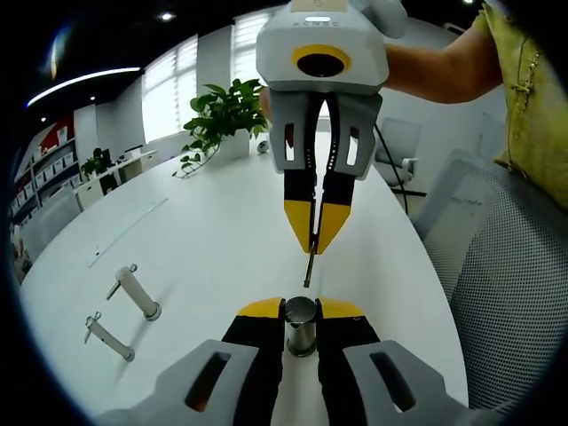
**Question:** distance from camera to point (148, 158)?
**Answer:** 83.6 inches

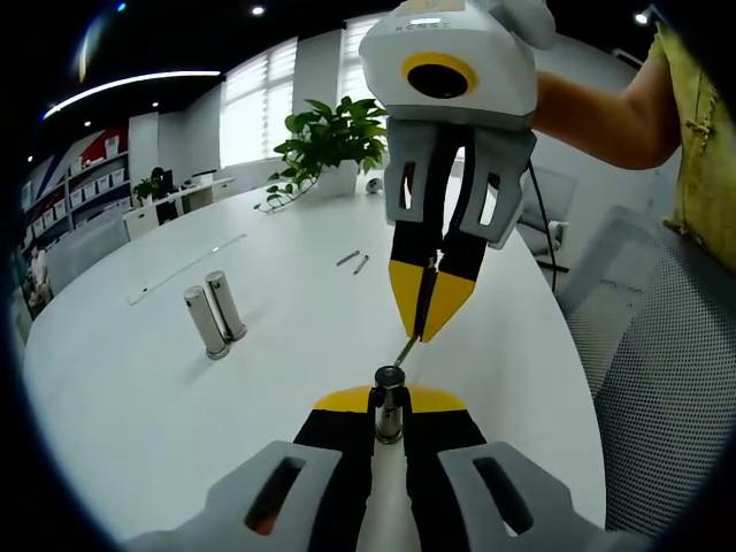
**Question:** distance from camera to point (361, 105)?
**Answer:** 24.6 inches

